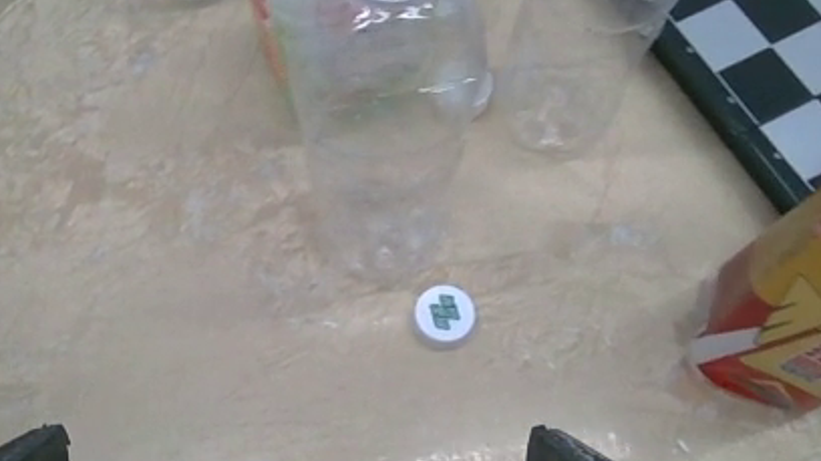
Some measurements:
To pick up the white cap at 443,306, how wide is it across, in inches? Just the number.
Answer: 1
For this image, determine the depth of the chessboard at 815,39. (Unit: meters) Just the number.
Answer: 0.41
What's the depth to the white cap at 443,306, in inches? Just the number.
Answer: 15
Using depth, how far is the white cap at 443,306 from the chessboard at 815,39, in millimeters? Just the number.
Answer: 248
